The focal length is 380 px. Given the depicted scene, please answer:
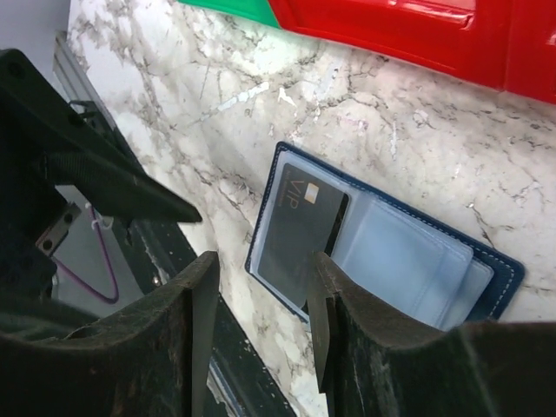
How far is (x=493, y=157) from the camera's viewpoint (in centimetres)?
16.1

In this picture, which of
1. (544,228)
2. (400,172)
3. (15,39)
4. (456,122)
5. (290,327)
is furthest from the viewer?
(15,39)

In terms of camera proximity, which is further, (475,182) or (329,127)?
(329,127)

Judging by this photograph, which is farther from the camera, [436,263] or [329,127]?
[329,127]

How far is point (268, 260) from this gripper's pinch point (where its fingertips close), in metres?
0.113

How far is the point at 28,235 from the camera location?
0.678ft

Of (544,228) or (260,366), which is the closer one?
(544,228)

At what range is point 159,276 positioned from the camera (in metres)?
0.408

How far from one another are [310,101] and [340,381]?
0.185 m

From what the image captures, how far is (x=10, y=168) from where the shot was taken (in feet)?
0.626

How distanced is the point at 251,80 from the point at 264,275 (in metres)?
0.141

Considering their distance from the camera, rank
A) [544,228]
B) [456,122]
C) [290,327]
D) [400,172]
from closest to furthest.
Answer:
[544,228], [456,122], [400,172], [290,327]

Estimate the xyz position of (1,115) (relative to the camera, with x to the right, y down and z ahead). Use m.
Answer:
(-0.136, -0.046, 0.184)

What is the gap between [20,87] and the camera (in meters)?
0.179

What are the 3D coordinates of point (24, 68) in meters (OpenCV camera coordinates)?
(-0.122, -0.068, 0.181)

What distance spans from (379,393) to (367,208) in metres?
0.151

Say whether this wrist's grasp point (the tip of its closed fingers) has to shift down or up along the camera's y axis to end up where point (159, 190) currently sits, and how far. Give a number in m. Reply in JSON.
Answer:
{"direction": "up", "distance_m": 0.029}

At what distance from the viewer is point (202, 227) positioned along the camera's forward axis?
13.46 inches

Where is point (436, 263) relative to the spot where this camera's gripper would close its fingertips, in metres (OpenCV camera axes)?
(0.079, 0.006, 0.024)

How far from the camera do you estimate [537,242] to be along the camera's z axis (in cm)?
15.2

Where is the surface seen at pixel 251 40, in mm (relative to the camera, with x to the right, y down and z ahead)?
(-19, -121, 270)

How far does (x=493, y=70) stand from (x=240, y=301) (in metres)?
0.244

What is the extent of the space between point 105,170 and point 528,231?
0.201 m

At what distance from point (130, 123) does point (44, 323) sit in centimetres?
33.3

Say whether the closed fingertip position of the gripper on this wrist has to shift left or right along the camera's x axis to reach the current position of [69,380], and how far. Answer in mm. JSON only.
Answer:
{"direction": "left", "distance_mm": 21}

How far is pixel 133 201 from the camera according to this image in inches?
8.21

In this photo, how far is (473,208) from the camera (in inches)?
6.65
